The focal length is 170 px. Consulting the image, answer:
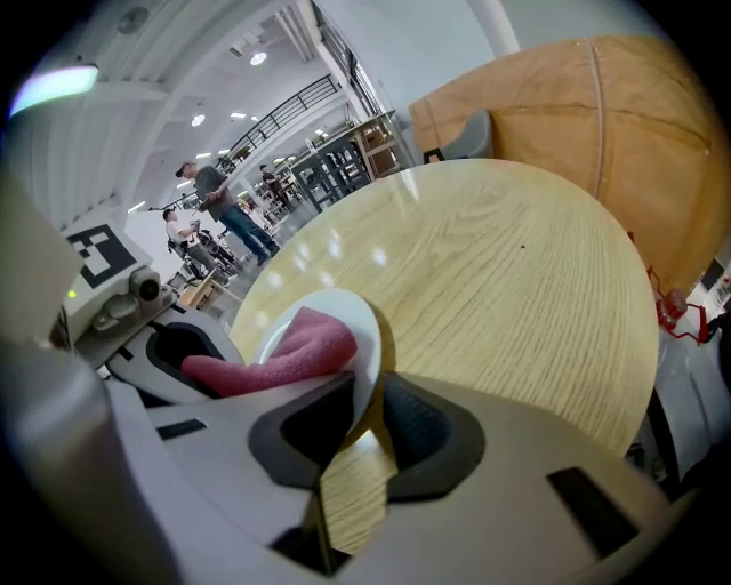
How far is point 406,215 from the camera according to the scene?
0.758ft

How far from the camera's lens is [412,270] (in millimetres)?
159

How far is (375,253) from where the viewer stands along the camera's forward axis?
8.08 inches

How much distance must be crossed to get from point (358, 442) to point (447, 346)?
0.084 metres

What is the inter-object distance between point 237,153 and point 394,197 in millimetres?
5425

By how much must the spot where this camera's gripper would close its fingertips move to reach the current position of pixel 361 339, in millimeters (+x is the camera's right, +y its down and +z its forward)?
(3, -12, 21)

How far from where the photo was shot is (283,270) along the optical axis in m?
0.317

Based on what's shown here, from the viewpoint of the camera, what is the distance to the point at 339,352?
11.5cm

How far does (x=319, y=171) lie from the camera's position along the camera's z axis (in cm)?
205.2

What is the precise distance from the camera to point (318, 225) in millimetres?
397

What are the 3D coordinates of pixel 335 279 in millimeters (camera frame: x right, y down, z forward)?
(-39, -9, 208)

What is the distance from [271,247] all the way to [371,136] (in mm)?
2122

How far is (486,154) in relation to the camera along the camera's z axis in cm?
55.2

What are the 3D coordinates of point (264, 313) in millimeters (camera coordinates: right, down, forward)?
(-160, 42, 243)

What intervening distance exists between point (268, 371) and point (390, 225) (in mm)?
220

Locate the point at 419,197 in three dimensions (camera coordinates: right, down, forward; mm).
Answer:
(86, -145, 251)

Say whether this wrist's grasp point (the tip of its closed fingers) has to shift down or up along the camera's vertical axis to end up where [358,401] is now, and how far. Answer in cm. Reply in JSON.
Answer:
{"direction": "down", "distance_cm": 2.2}

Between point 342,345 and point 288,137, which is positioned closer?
point 342,345

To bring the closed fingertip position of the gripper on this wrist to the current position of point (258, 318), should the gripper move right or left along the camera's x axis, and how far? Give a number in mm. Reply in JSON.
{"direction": "left", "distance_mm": 164}

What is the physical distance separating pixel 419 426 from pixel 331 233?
12.36 inches

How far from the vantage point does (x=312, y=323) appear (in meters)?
0.128

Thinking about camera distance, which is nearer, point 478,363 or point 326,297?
point 478,363

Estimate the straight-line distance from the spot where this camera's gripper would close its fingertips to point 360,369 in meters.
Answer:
0.021

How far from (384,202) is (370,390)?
0.298 m

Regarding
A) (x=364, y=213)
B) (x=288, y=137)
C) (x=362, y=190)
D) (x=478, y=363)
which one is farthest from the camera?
(x=288, y=137)

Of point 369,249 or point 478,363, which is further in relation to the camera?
point 369,249

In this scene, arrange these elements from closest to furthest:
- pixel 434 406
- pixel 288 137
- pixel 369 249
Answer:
pixel 434 406
pixel 369 249
pixel 288 137
